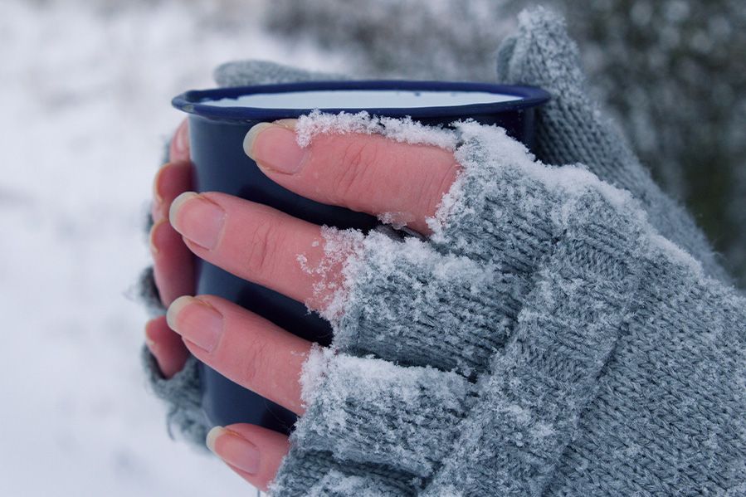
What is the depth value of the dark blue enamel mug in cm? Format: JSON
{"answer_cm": 23.6}
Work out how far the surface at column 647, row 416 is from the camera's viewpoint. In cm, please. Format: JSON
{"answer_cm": 23.1}
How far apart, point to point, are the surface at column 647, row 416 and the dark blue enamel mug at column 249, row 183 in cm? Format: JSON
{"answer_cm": 10.5}
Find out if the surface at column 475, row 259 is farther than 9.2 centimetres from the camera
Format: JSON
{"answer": true}
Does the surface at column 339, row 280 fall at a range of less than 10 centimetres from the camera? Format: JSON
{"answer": false}
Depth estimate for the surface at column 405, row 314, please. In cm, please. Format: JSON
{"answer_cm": 22.5}
